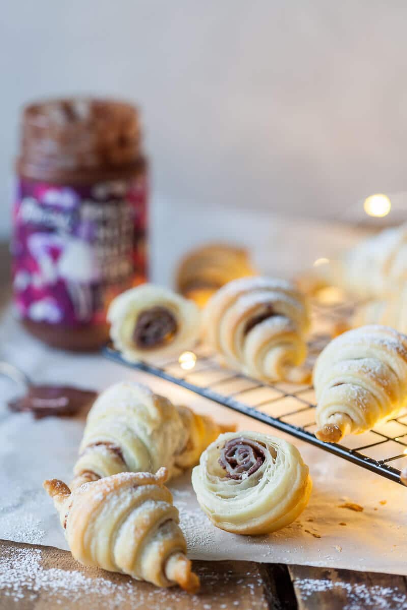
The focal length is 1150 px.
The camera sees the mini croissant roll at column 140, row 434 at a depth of 46.2 cm.
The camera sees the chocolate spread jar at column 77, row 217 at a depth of 57.8 cm.
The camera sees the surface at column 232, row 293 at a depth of 53.4 cm.
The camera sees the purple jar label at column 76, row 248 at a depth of 58.2 cm.
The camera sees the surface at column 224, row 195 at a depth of 77.9 cm.
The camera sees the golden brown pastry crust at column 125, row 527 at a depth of 41.5 cm.
